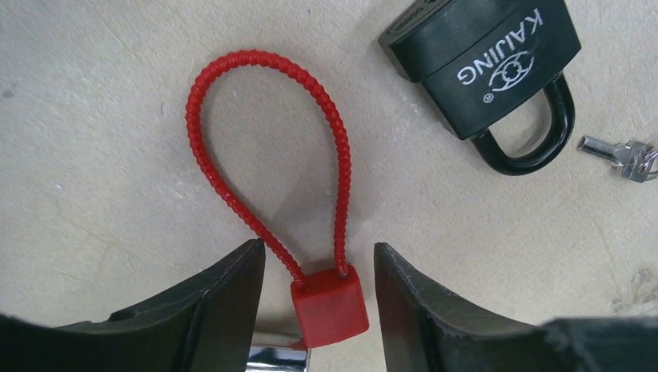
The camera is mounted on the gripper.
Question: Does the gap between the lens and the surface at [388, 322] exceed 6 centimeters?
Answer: yes

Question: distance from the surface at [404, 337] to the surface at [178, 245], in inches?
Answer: 4.7 inches or so.

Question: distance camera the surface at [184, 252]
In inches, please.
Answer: It's roughly 6.4 inches from the lens.

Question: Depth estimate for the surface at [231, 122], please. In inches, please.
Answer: It's 5.5 inches away.

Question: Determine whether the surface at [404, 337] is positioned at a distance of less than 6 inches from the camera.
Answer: yes

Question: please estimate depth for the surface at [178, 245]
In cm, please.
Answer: 16.1 centimeters.

